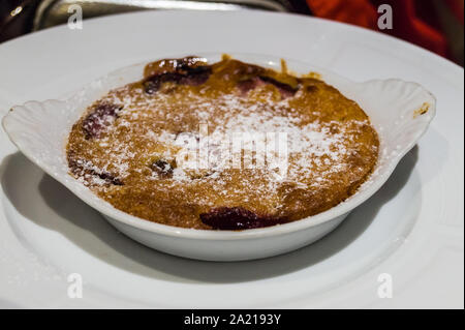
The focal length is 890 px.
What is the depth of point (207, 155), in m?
0.35
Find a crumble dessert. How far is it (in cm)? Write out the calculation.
Location: (204, 155)
Opposite edges: (67, 146), (377, 146)
Apparent size = 377 - 67 = 310 px
True size ~ 12.4 cm
Distance = focal length * true size / apparent size = 890 * 12.4 / 310 = 35.6 cm
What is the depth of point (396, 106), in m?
0.37
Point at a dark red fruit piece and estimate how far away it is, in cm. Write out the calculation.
Location: (237, 219)
Opposite edges: (200, 217), (286, 221)
Apparent size = sqrt((286 - 200)**2 + (221 - 217)**2) = 86 px
True size ~ 3.1 cm
Distance = focal length * true size / apparent size = 890 * 3.1 / 86 = 32.1 cm
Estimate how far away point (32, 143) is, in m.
0.34
